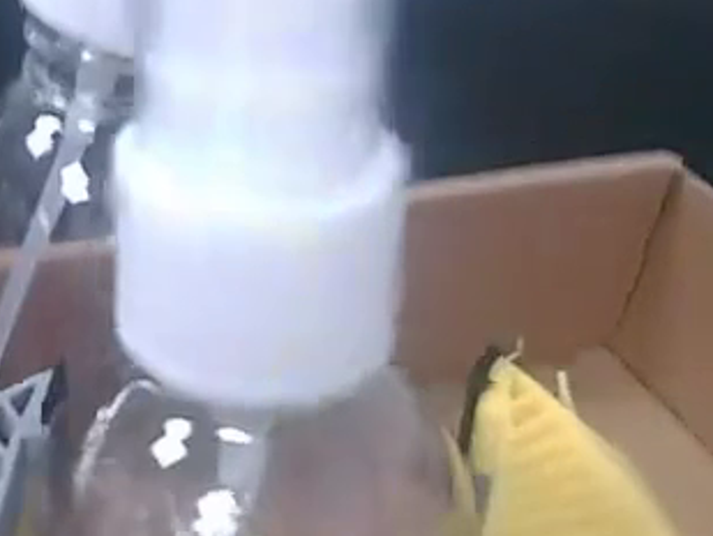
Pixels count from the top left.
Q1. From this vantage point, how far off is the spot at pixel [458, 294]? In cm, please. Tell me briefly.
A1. About 22.7 centimeters.

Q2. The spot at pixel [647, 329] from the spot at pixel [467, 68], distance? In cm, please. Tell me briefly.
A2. About 16.9 centimeters apart.

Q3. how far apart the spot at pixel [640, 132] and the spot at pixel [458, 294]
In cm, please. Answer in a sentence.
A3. It comes to 17.0 centimeters.

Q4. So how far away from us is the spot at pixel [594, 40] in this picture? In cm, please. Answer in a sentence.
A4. Its depth is about 42.2 centimeters.

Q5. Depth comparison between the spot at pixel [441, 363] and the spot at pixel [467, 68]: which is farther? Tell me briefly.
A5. the spot at pixel [467, 68]

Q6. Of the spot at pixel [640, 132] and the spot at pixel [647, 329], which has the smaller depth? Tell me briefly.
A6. Going with the spot at pixel [647, 329].

